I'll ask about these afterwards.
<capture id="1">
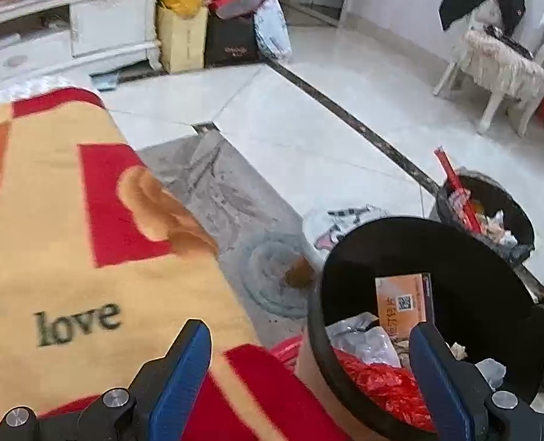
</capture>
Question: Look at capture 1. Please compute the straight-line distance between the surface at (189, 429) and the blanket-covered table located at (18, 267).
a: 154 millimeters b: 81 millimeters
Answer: a

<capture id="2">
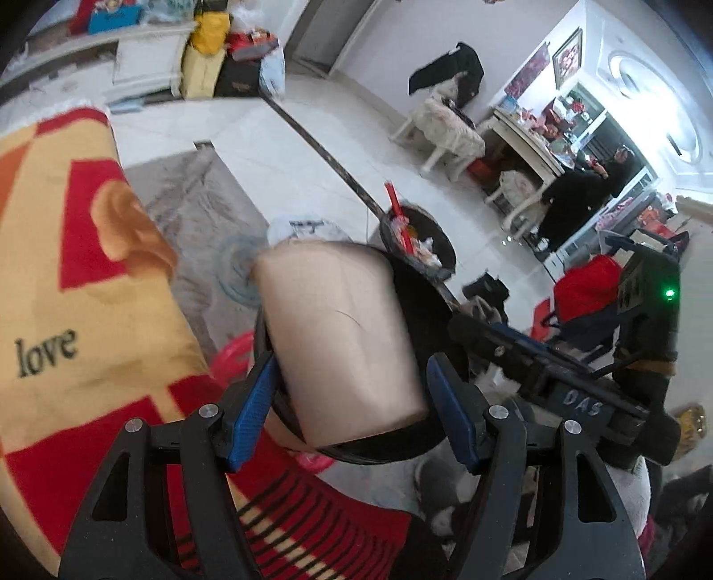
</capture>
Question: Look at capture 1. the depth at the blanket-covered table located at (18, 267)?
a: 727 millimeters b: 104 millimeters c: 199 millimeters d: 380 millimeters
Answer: c

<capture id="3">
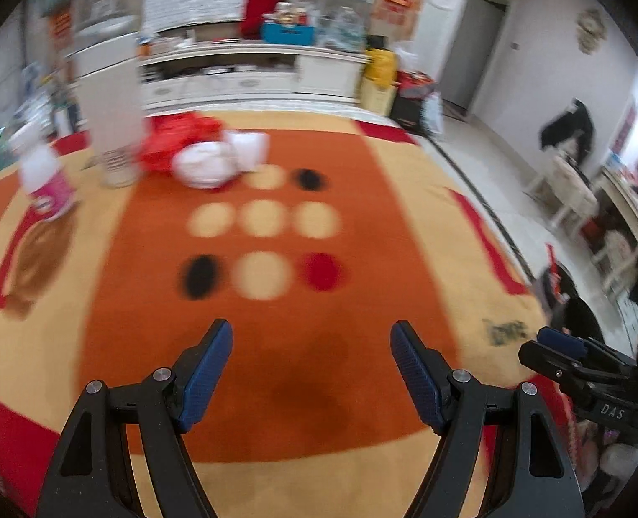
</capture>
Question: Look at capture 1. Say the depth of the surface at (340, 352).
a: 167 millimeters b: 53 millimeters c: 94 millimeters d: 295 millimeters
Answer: d

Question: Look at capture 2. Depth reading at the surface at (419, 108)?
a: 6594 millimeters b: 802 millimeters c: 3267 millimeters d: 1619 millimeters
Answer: d

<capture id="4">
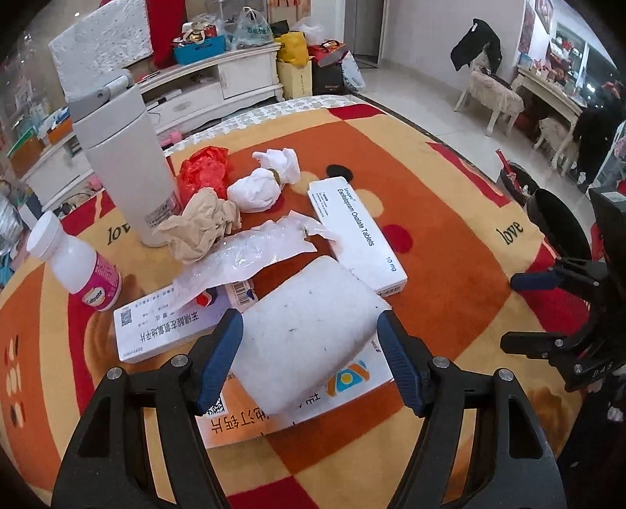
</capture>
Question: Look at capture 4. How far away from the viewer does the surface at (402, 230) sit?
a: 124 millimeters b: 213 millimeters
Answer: b

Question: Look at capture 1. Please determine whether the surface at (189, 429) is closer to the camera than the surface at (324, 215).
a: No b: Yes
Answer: b

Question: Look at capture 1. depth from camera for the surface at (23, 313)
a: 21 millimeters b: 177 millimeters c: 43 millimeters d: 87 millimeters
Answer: b

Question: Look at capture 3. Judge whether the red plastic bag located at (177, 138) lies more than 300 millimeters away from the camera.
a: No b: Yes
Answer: a

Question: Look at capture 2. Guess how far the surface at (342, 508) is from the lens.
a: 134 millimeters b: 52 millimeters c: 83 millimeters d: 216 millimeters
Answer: a

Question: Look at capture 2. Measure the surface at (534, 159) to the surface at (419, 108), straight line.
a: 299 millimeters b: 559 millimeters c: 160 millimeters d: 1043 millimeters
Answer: d

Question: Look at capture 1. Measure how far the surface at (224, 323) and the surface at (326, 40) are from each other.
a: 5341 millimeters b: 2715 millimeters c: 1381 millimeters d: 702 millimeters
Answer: b

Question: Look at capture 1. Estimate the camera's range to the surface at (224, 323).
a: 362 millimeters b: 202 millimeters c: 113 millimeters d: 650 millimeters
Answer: b

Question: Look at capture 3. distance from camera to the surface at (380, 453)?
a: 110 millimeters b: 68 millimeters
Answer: a

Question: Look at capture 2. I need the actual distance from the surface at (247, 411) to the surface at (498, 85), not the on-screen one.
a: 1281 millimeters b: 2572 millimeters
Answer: b

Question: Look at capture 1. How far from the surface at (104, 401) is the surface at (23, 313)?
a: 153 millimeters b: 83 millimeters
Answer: a

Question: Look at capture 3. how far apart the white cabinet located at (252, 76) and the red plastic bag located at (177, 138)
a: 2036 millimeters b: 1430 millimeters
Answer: b

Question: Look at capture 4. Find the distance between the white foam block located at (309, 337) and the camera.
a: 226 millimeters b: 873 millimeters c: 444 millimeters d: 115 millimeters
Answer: d

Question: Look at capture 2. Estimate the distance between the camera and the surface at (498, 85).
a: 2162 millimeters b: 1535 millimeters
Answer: b

